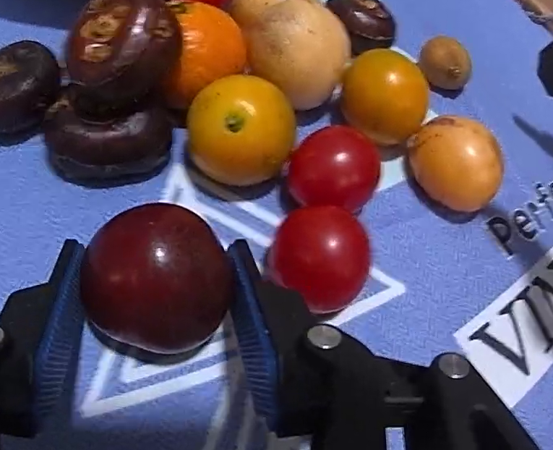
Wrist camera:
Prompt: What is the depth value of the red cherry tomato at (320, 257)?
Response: 12.2 centimeters

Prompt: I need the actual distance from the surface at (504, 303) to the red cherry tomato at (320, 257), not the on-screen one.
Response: 8.5 centimeters

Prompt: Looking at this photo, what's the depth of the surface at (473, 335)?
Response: 14.4 centimeters

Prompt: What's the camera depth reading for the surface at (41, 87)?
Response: 13.6 centimeters

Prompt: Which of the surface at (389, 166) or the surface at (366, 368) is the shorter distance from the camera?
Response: the surface at (366, 368)

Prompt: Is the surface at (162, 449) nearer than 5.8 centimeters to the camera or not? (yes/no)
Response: no

